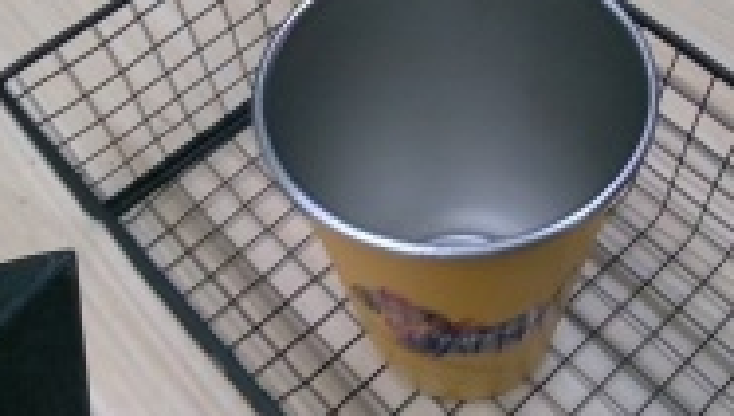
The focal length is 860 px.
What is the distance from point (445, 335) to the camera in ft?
0.659

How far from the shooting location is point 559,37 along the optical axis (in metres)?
0.209

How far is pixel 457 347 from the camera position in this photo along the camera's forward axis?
208 mm

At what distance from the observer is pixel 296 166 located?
200mm

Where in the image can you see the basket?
(158,260)

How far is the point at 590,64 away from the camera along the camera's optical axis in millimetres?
205

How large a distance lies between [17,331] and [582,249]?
0.431ft

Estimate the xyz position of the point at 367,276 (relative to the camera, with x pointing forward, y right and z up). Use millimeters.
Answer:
(184, 0, -15)

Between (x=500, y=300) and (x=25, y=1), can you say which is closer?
(x=500, y=300)

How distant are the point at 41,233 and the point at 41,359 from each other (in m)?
0.241

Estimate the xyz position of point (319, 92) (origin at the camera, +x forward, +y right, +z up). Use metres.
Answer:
(0.213, -0.011, 0.029)

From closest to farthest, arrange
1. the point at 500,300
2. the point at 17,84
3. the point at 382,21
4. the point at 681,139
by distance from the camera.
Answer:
the point at 500,300, the point at 382,21, the point at 681,139, the point at 17,84

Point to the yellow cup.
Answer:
(469, 178)

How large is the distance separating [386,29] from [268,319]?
0.357 ft

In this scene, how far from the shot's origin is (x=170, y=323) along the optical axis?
0.282m

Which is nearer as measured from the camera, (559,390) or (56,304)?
(56,304)

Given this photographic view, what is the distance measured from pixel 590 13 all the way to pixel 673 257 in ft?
0.369

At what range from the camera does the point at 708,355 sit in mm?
259

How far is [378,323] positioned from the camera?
21.3cm
